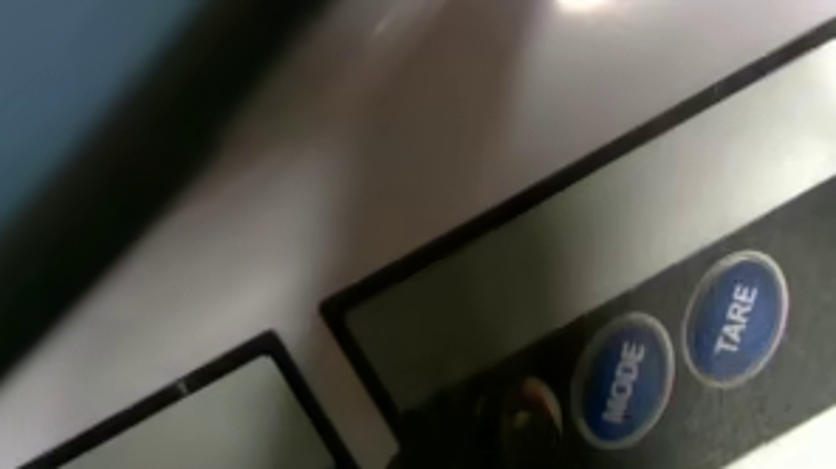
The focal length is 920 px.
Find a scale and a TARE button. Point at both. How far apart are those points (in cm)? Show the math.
Scale: pixel (602, 170), depth ≈ 9.9 cm
TARE button: pixel (735, 317), depth ≈ 10.2 cm
Difference in the image plane ≈ 2.2 cm
Depth difference = 10.2 − 9.9 = 0.3 cm
Straight-line distance = √(difference in the image plane² + depth difference²) = √(2.2² + 0.3²) = 2.2 cm
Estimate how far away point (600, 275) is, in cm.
10.1
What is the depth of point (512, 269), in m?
0.100
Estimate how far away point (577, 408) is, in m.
0.102
